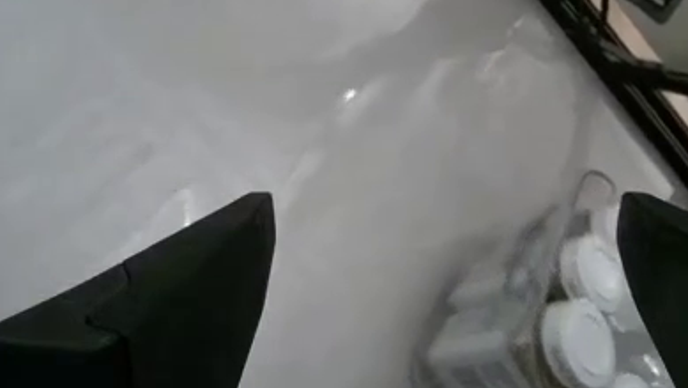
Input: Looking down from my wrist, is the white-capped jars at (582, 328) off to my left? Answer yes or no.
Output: no
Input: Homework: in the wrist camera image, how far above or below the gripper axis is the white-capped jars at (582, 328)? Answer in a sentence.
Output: Moving 14.7 centimeters down aligns it.
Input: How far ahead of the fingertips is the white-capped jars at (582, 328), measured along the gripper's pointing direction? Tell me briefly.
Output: Estimated 14.6 centimeters.
